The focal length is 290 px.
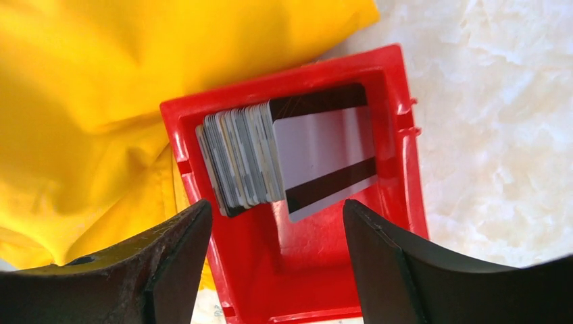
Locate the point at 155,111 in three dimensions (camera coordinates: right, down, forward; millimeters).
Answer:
(-76, -30, 168)

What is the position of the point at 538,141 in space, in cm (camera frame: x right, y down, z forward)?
(17.5, -1.6, 20.0)

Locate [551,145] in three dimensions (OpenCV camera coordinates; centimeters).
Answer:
(18.3, -1.3, 19.9)

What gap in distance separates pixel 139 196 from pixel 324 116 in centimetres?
12.4

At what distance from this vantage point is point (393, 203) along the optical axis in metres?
0.17

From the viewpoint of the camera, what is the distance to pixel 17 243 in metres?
0.21

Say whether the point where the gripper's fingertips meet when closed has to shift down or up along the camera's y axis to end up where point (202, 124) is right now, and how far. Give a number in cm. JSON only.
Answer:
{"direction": "up", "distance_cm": 4.1}

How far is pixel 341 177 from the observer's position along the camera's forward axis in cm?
17.4

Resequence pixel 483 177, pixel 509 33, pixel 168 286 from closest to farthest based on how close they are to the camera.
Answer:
pixel 168 286 → pixel 509 33 → pixel 483 177

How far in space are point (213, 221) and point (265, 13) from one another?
0.379 ft

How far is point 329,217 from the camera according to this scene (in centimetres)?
23.1

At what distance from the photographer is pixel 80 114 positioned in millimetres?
160

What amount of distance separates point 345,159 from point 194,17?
11.4 cm

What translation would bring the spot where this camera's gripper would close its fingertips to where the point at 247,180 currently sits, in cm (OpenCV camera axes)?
(-1.7, -1.2, 0.8)

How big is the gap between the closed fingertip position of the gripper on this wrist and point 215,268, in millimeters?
55

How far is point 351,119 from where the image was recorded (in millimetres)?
176

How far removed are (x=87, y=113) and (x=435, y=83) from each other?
21.8 centimetres

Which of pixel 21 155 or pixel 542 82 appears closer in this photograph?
pixel 21 155

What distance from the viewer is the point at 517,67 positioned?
7.50 inches

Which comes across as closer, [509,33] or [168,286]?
[168,286]

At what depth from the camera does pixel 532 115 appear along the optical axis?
0.20m

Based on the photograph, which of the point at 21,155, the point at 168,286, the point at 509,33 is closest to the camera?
the point at 168,286

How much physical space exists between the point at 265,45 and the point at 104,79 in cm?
9.1

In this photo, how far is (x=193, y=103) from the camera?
0.472ft

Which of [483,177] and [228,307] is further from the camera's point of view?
[483,177]

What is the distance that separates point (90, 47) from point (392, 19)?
18.2 cm

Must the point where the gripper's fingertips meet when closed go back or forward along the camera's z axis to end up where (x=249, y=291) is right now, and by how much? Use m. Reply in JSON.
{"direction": "forward", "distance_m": 0.045}
